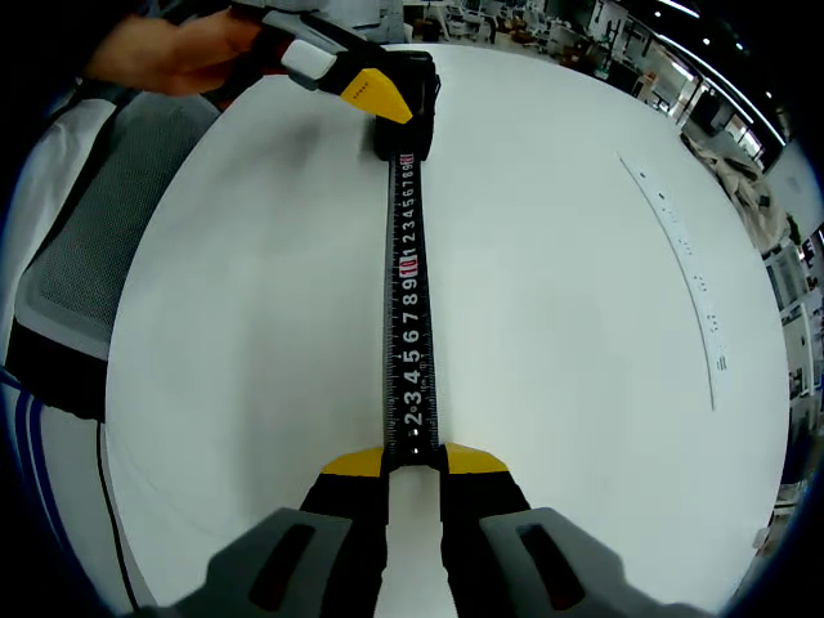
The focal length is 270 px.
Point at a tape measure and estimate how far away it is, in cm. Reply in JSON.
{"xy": [410, 402], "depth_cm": 11.6}
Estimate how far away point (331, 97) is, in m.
0.248
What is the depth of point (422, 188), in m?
0.182
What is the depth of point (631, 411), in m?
0.129
